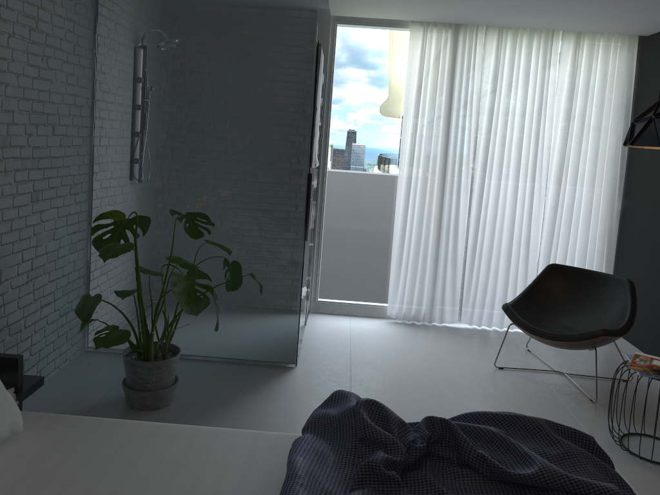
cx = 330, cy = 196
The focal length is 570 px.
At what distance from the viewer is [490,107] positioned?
4.61 metres

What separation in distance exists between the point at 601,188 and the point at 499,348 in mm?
1566

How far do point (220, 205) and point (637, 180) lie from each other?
10.6 feet

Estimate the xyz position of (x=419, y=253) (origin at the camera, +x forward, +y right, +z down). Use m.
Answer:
(4.76, 0.75, 0.48)

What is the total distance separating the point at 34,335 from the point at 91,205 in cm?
90

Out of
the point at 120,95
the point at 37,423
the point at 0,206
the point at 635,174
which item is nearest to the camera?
the point at 37,423

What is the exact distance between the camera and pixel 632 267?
4437mm

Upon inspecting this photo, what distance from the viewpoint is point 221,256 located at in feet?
12.1

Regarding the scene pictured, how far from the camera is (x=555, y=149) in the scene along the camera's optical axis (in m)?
4.69

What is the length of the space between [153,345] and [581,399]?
2619mm

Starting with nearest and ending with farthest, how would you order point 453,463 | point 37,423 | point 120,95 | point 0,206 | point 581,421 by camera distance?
point 453,463, point 37,423, point 0,206, point 581,421, point 120,95

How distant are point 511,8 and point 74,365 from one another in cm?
369

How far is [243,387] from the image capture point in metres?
3.38

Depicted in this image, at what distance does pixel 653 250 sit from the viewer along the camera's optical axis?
415 cm

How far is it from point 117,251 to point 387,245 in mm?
2685

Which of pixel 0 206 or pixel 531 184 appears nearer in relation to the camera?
pixel 0 206

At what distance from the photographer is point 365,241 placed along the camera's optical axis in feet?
16.1

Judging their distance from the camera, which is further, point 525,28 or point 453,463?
point 525,28

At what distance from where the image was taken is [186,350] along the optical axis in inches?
147

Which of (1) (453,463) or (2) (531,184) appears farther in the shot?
(2) (531,184)

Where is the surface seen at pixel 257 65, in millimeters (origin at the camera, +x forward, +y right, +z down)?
(3553, -452, -819)

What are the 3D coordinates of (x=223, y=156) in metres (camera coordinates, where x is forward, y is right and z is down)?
(3.61, -0.68, -0.25)

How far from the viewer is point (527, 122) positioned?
467 cm
